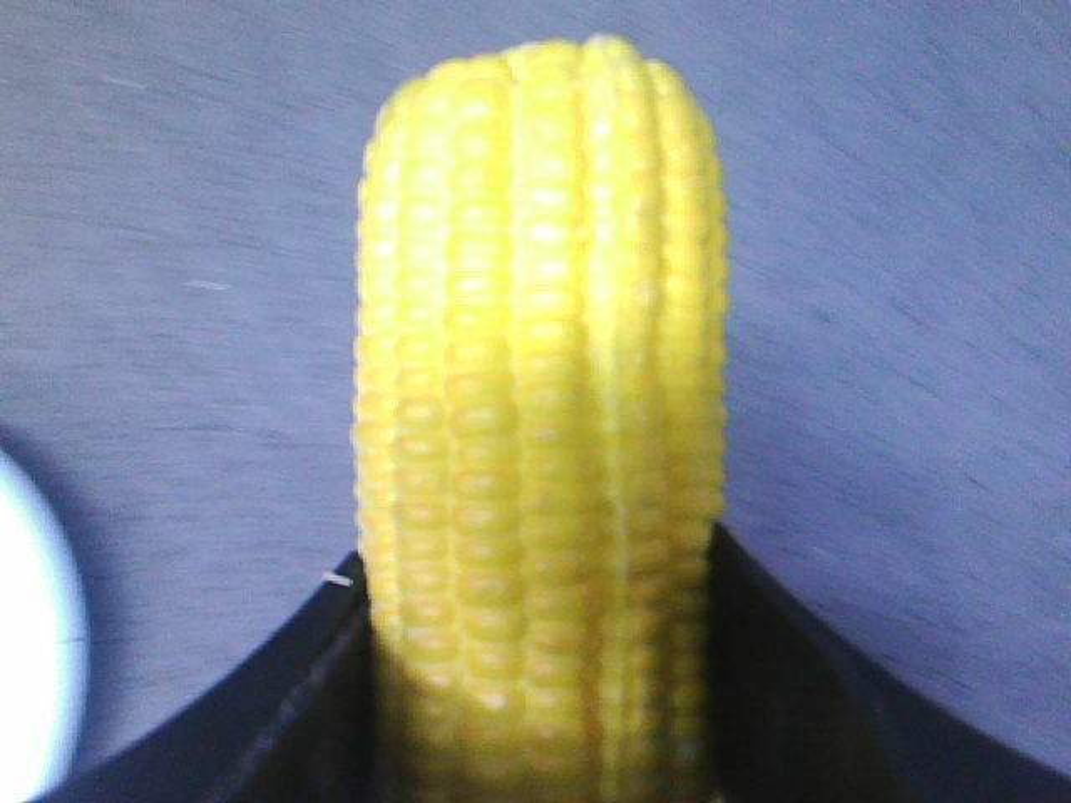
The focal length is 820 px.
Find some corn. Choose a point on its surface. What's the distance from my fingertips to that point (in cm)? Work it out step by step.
Where the fingertips would meet: pixel (551, 608), depth ≈ 11.7 cm
Corn: pixel (544, 385), depth ≈ 9.3 cm
Forward = object depth - fingertip depth = 9.3 - 11.7 = -2.4 cm
Right of the fingertips ≈ -0.1 cm
Down from the fingertips ≈ -3.2 cm
Straight-line distance = sqrt(forward^2 + right^2 + down^2) = sqrt((-2.4)^2 + (-0.1)^2 + (-3.2)^2) = 4.0 cm
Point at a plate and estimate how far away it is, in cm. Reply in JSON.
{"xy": [34, 654], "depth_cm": 25.6}
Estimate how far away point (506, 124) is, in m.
0.097
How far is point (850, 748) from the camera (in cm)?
6.8
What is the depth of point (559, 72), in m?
0.099
